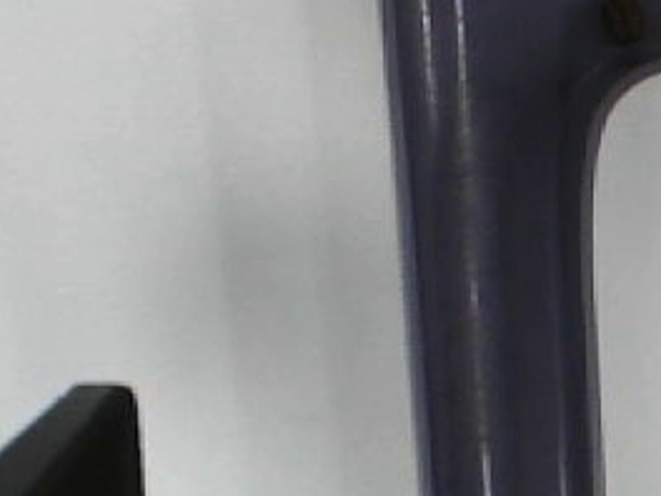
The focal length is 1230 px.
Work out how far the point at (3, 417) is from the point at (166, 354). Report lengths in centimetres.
2.9 cm
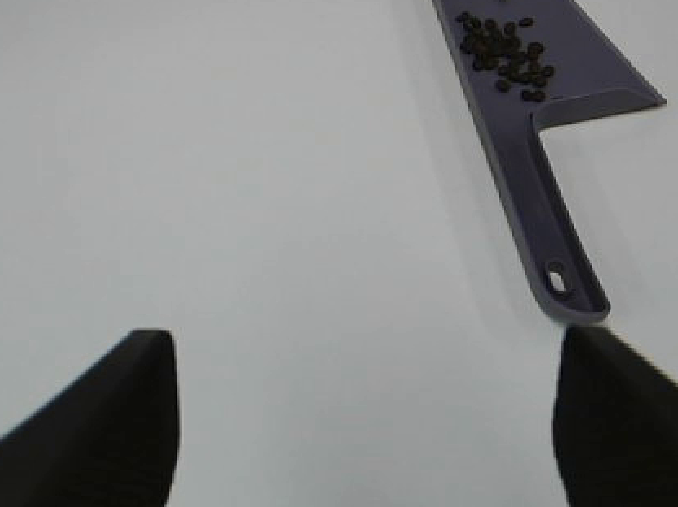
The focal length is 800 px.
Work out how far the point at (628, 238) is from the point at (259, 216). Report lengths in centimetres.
20.9 cm
